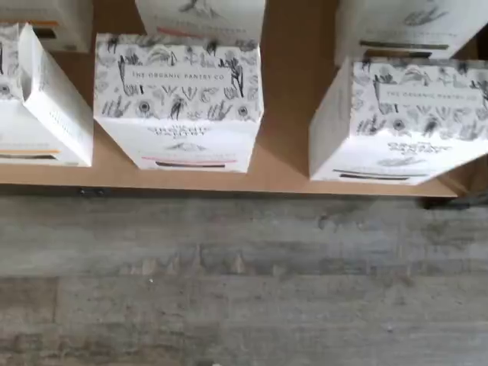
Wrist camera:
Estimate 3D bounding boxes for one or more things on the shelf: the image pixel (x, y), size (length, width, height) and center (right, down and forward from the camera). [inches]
1. white cardboard box: [168, 105]; [4.7, 2.5, 7.4]; [-2.0, -2.2, 16.7] in

